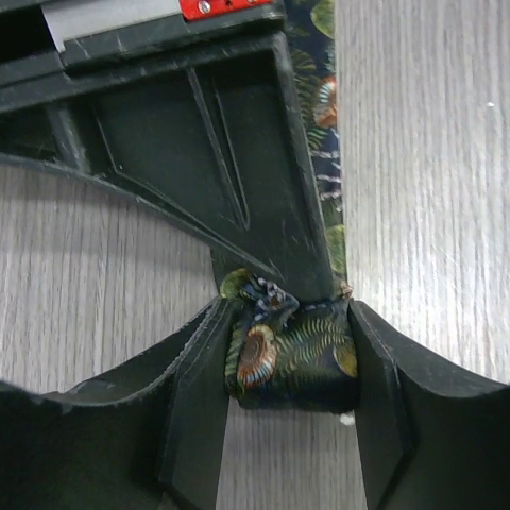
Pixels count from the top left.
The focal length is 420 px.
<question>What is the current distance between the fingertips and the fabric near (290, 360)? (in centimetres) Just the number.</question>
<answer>2.9</answer>
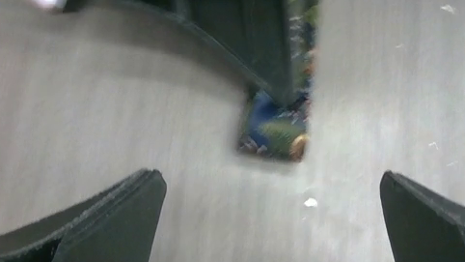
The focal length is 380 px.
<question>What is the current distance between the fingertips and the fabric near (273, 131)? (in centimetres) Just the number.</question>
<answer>9.2</answer>
